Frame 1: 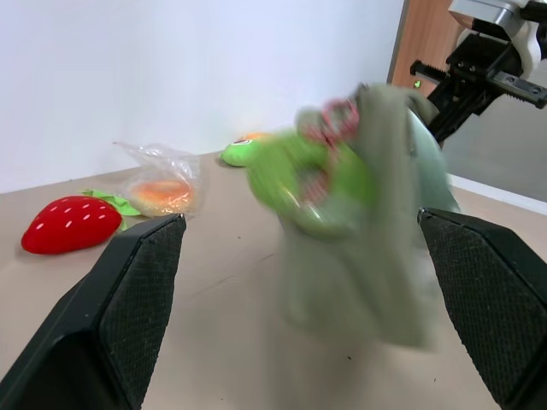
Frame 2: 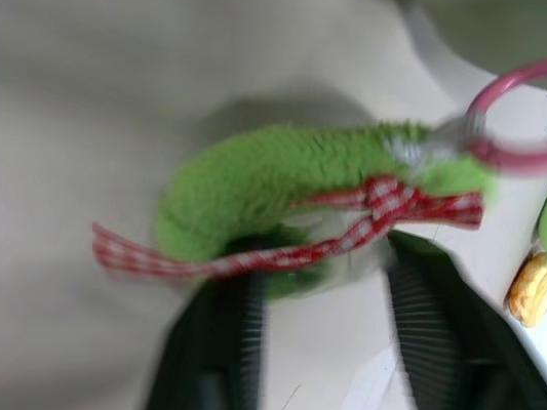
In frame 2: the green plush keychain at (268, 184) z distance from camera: 7 centimetres.
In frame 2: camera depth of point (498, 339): 6 centimetres.
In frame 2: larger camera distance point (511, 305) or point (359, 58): Point (511, 305).
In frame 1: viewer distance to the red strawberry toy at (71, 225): 40 centimetres.
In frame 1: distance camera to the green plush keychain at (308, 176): 19 centimetres.
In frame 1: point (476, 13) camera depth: 25 centimetres.
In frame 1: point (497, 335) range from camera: 7 centimetres.
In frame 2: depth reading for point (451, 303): 7 centimetres.
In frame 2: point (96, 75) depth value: 7 centimetres.
